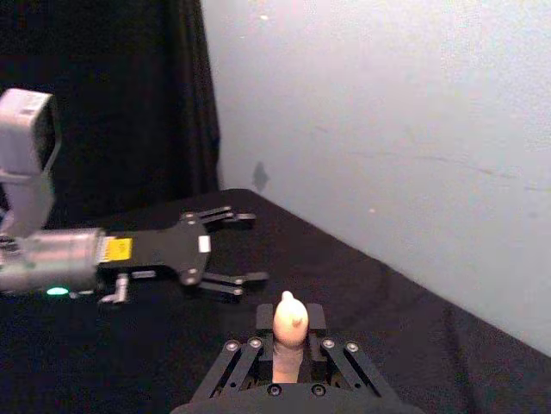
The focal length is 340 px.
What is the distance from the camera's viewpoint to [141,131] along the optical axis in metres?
0.859

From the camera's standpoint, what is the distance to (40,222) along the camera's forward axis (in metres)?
0.262

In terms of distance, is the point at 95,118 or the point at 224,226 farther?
the point at 95,118

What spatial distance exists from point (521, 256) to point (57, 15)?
0.917 m

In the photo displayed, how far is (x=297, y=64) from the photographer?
58.8cm

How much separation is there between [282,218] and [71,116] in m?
0.539

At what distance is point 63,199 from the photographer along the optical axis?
0.810 metres

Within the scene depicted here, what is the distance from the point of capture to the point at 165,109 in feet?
2.869

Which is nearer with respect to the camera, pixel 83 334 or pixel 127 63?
pixel 83 334

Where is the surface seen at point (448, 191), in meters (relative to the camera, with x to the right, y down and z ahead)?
(0.214, -0.019, 0.413)

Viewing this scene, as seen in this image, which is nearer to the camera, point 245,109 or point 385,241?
point 385,241

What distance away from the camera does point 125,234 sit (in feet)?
1.066

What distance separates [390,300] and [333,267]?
10.3 centimetres

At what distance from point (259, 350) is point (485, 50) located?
1.222 feet

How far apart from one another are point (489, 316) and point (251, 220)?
12.22 inches

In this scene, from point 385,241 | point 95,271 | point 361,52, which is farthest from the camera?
point 385,241

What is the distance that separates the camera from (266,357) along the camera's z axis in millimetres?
130

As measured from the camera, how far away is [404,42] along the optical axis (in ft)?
1.353

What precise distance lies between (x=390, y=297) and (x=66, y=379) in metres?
0.386

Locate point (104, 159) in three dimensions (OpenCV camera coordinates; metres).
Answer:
(-0.417, -0.117, 0.832)

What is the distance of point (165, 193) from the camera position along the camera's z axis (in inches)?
36.95

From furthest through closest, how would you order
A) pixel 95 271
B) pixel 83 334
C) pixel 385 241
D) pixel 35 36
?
pixel 35 36 → pixel 385 241 → pixel 83 334 → pixel 95 271

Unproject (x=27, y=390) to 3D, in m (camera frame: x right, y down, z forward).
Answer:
(-0.244, 0.181, 0.334)
